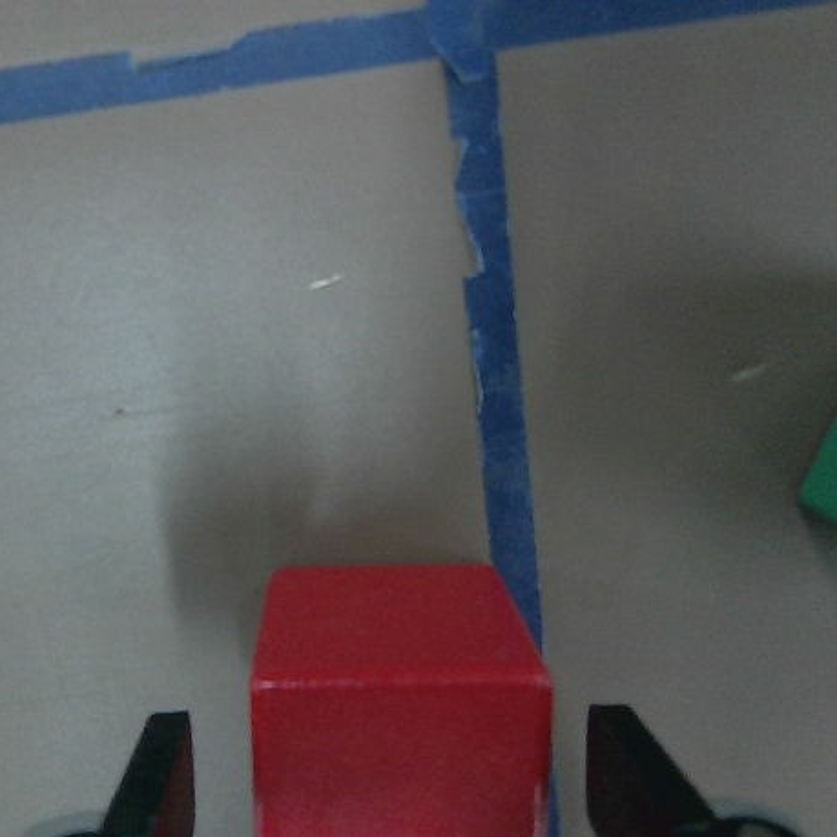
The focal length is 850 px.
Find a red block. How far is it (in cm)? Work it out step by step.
Location: (402, 684)
Endpoints: (252, 720), (549, 720)
Span in pixels = 549 - 252 = 297 px
Actual span ~ 4.8 cm
Distance = focal length * actual span / span in pixels = 850 * 4.8 / 297 = 13.7 cm
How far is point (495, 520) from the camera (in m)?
0.181
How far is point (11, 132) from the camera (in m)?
0.164
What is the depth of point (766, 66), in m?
0.161
